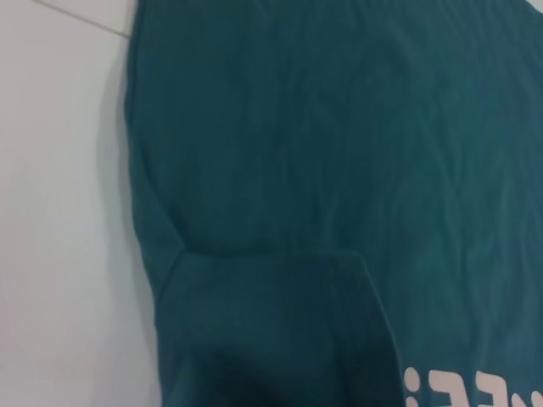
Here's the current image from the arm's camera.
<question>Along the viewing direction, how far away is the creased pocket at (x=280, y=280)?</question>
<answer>274 mm</answer>
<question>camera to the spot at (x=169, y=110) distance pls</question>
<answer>285 mm</answer>
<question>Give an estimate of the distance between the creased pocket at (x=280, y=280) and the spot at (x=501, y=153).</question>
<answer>278 mm</answer>
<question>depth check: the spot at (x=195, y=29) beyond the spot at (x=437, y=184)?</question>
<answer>no</answer>
